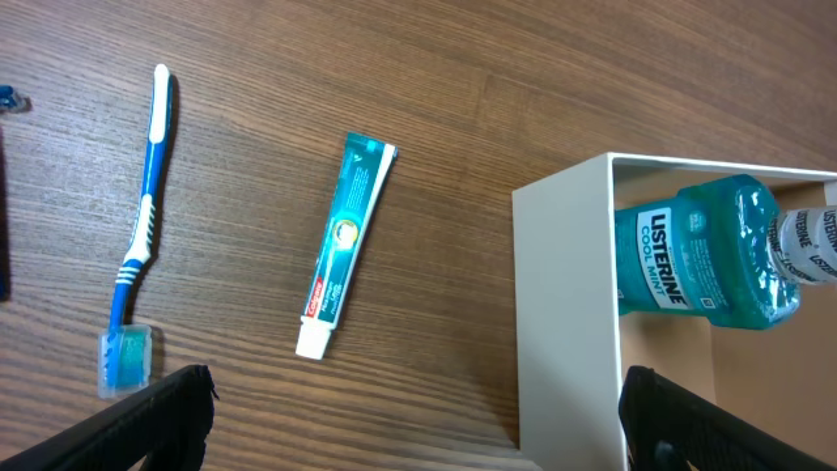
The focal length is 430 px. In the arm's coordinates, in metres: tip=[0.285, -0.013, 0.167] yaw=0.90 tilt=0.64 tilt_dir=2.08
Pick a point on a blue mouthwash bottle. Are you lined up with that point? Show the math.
Blue mouthwash bottle: pixel (719, 255)
Spot straight below the gripper: (340, 325)
Error right in the image ~ 0.158 m
Error up in the image ~ 0.039 m
Image right, in the arm's axes = (cos(yaw), sin(yaw)) = (cos(0.90), sin(0.90)) = (0.622, 0.783)
Image up, in the arm's axes = (-sin(yaw), cos(yaw)) = (-0.783, 0.622)
Move = error right * image right + error up * image up = 0.158 * (0.622, 0.783) + 0.039 * (-0.783, 0.622) = (0.068, 0.148) m
Target = tip + move = (0.285, -0.013) + (0.068, 0.148) = (0.353, 0.135) m
Distance to move = sqrt(0.068**2 + 0.148**2) = 0.163 m
Lined up (within 0.02 m)? 0.163 >= 0.02, so no
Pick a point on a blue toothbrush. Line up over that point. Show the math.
Blue toothbrush: pixel (126, 339)
Spot straight below the gripper: (340, 325)
Error right in the image ~ -0.114 m
Error up in the image ~ -0.005 m
Image right, in the arm's axes = (cos(yaw), sin(yaw)) = (cos(0.90), sin(0.90)) = (0.622, 0.783)
Image up, in the arm's axes = (-sin(yaw), cos(yaw)) = (-0.783, 0.622)
Move = error right * image right + error up * image up = -0.114 * (0.622, 0.783) + (-0.005) * (-0.783, 0.622) = (-0.067, -0.092) m
Target = tip + move = (0.285, -0.013) + (-0.067, -0.092) = (0.218, -0.105) m
Distance to move = sqrt((-0.067)**2 + (-0.092)**2) = 0.114 m
Lined up before the move (within 0.02 m)? 0.114 >= 0.02, so no
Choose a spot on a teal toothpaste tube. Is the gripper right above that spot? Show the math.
Teal toothpaste tube: pixel (368, 155)
Spot straight below the gripper: (340, 325)
Error right in the image ~ 0.014 m
Error up in the image ~ 0.109 m
Image right, in the arm's axes = (cos(yaw), sin(yaw)) = (cos(0.90), sin(0.90)) = (0.622, 0.783)
Image up, in the arm's axes = (-sin(yaw), cos(yaw)) = (-0.783, 0.622)
Move = error right * image right + error up * image up = 0.014 * (0.622, 0.783) + 0.109 * (-0.783, 0.622) = (-0.077, 0.079) m
Target = tip + move = (0.285, -0.013) + (-0.077, 0.079) = (0.208, 0.066) m
Distance to move = sqrt((-0.077)**2 + 0.079**2) = 0.110 m
Lined up (within 0.02 m)? 0.110 >= 0.02, so no
